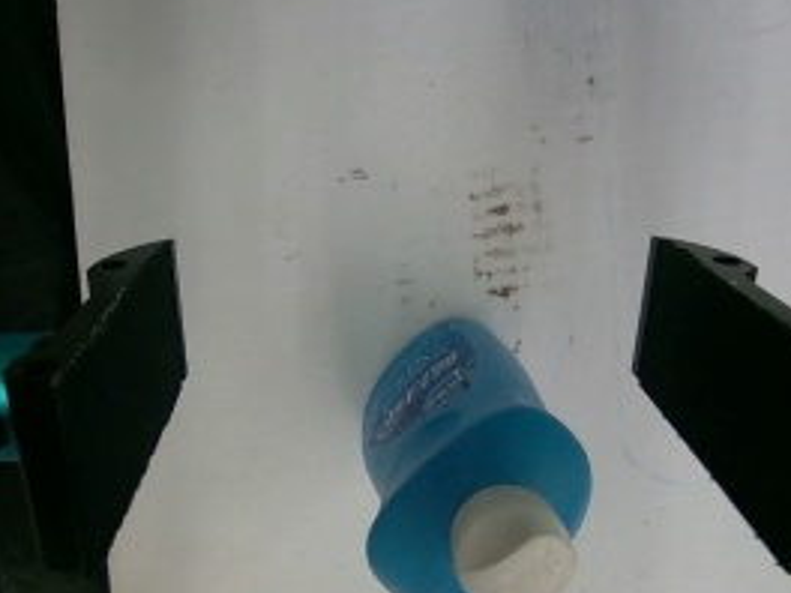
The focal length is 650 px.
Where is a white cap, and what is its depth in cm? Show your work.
Location: (510, 540)
Edge pixels: (453, 542), (570, 542)
Span in the image = 570 - 453 = 117 px
True span ≈ 3.1 cm
Depth = focal length · true span / span in the image = 650 · 3.1 / 117 = 17.2 cm
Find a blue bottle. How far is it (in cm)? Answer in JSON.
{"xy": [474, 462], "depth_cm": 20.4}
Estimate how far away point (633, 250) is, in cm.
36.1
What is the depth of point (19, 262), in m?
0.367
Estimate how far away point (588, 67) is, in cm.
35.7
